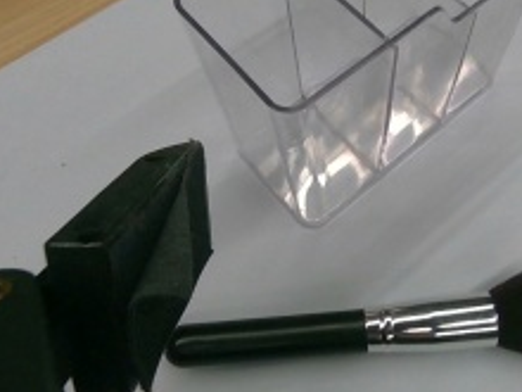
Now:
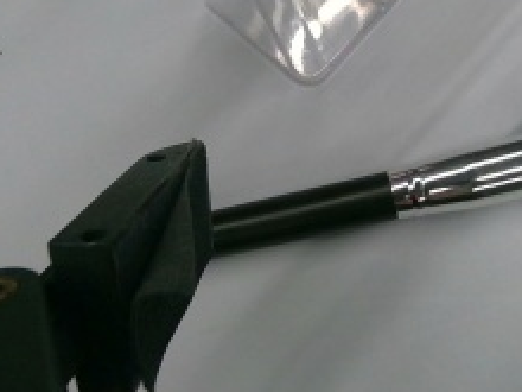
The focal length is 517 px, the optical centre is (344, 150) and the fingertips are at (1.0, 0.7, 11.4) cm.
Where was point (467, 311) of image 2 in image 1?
out of view
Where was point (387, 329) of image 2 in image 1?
out of view
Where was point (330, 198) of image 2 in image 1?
[314, 325]
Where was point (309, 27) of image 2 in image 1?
[317, 178]
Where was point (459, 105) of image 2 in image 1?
[431, 262]
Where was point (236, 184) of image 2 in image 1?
[235, 303]
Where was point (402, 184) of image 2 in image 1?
[375, 321]
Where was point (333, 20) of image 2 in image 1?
[337, 175]
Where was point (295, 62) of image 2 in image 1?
[301, 207]
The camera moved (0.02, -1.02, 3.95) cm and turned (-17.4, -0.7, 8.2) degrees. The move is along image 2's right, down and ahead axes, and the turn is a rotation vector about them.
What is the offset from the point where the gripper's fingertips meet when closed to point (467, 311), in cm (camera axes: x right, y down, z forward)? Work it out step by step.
Match in image 1: out of view, so can't triangulate
Depth by eye ≈ 17.4 cm
Right of the camera = (x - centre x) × depth / focal length = (467 - 344) × 17.4 / 517 = 4.1 cm
Down from the camera = (y - centre y) × depth / focal length = (311 - 150) × 17.4 / 517 = 5.4 cm
Offset = (right, down, depth) - fingertips = (4.1, 5.4, 17.4) - (1.0, 0.7, 11.4) = (3.1, 4.7, 6.0) cm
Between the fingers? no
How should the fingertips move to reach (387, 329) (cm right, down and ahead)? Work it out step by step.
Match in image 1: out of view, so can't triangulate
Depth by eye ≈ 17.4 cm
Right of the camera = (x - centre x) × depth / focal length = (387 - 344) × 17.4 / 517 = 1.4 cm
Down from the camera = (y - centre y) × depth / focal length = (329 - 150) × 17.4 / 517 = 6.0 cm
Offset = (right, down, depth) - fingertips = (1.4, 6.0, 17.4) - (1.0, 0.7, 11.4) = (0.4, 5.3, 6.0) cm
Between the fingers? no
